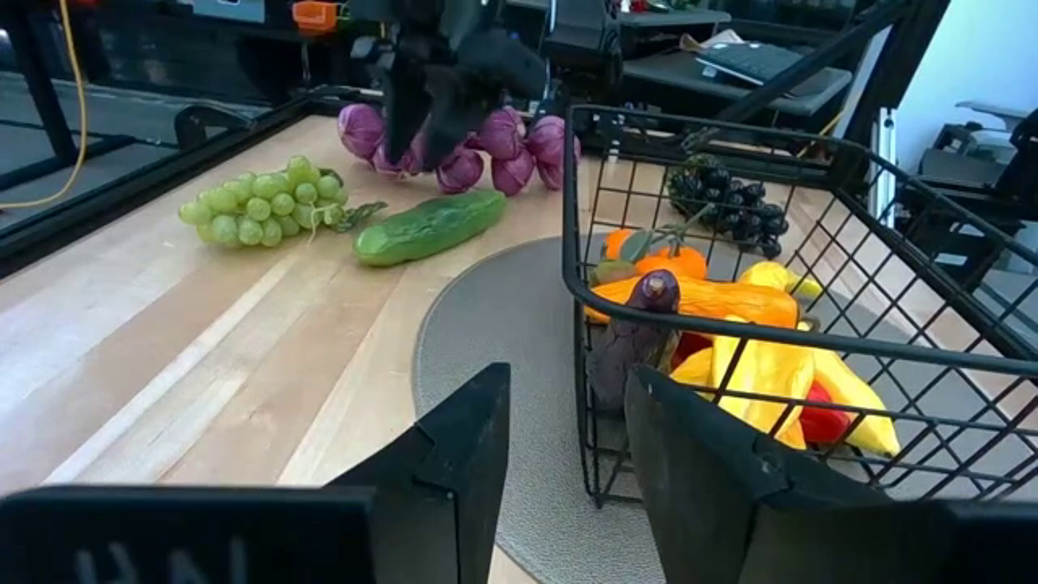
1. Depth of the purple eggplant from the viewer, in centimetres? Tell me briefly.
It's about 26.4 cm away.
2. 8 cm wide hole, the cucumber pass or not
Reply YES or NO.
YES
3. If you stretched a string from the cucumber at pixel (419, 232) straight to the purple eggplant at pixel (618, 354), how long would it be, in centimetres? Tell me briefly.
~22.3 cm
